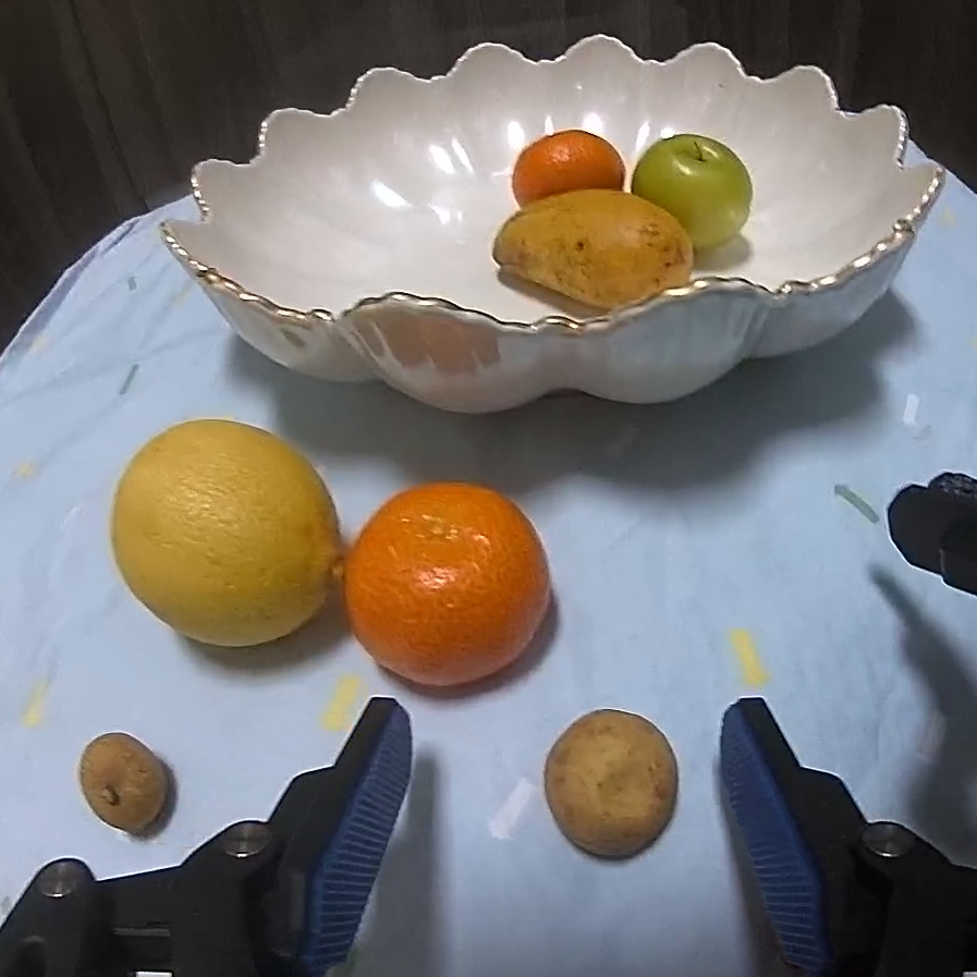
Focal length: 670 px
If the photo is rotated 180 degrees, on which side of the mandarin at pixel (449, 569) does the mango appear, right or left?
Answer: left
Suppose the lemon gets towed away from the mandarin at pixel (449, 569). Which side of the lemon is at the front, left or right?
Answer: left
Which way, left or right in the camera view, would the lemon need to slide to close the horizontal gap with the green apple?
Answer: right
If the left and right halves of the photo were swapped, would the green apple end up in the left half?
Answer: yes
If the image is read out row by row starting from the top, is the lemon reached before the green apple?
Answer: no
